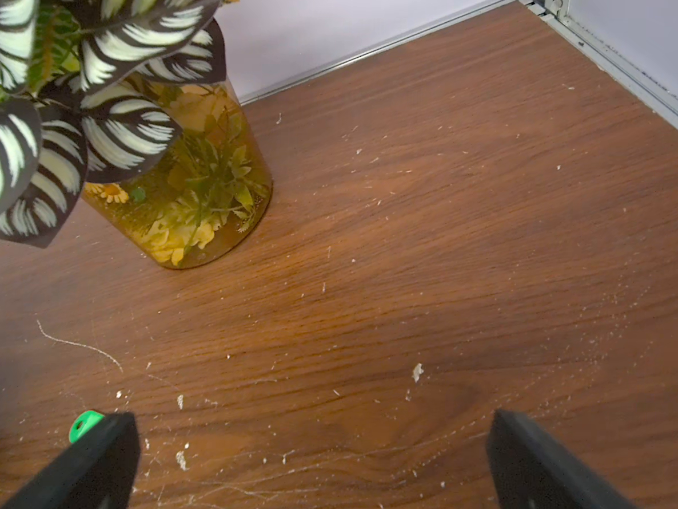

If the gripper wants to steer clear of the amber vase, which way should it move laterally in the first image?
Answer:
right
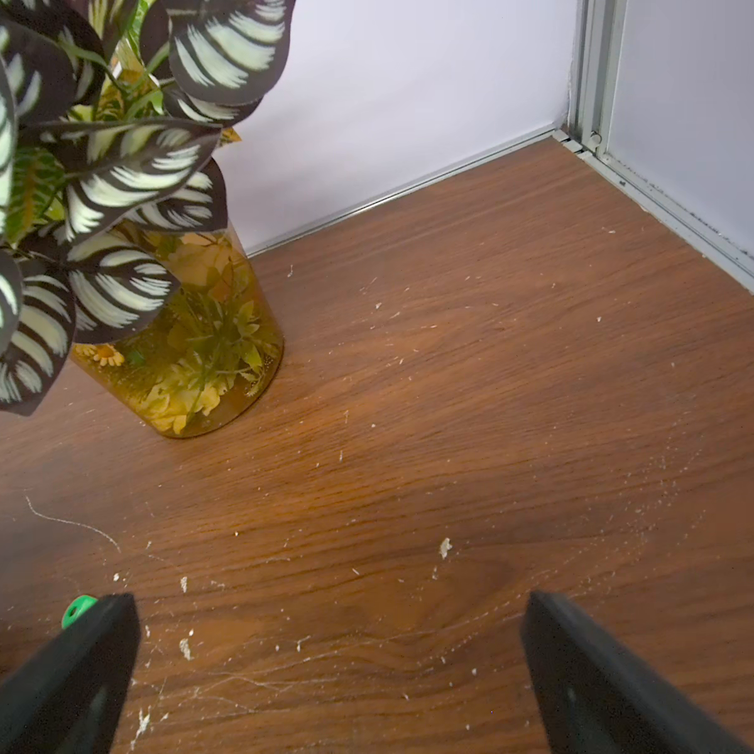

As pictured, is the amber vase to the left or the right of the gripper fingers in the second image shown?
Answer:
left
